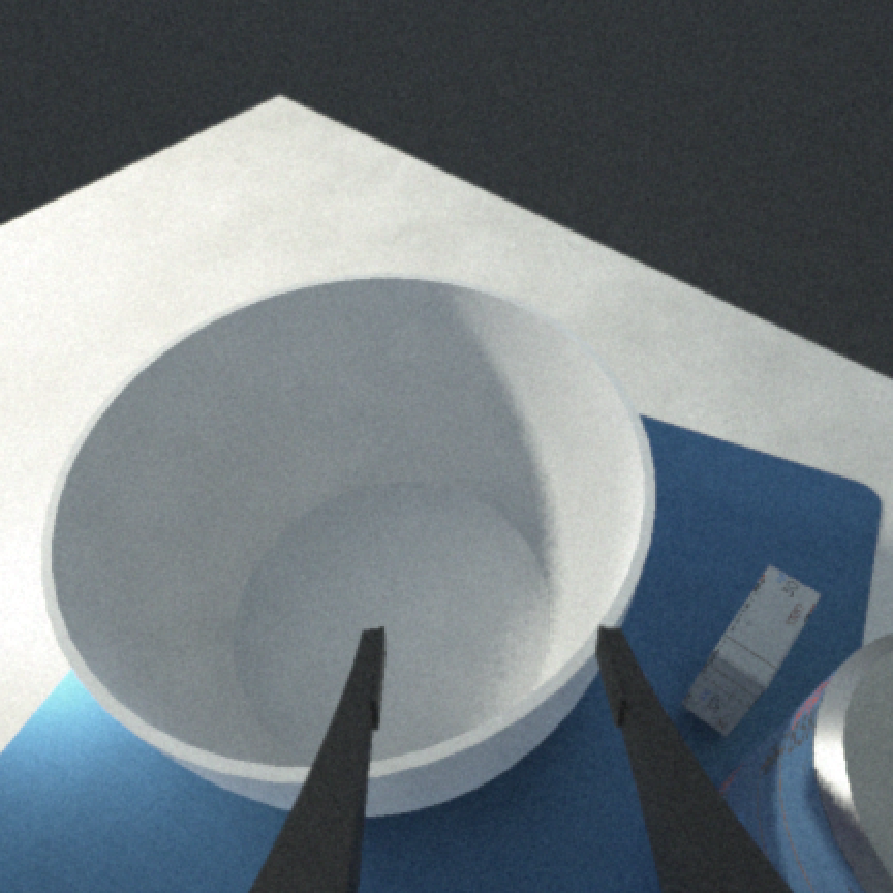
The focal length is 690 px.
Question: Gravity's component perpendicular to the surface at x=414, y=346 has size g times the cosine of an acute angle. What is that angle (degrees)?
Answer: 85°

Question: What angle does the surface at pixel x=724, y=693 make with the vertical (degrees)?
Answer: 0°

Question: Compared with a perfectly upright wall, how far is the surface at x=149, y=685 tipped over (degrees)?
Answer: 8°

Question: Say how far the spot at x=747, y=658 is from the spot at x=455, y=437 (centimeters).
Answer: 14 cm

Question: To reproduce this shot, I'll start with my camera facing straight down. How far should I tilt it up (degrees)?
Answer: 39°

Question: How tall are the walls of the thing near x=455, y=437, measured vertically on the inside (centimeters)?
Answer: 10 cm

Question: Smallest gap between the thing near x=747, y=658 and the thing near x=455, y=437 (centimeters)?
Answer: 3 cm

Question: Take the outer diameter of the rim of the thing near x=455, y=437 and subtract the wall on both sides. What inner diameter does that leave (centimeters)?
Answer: 17 cm

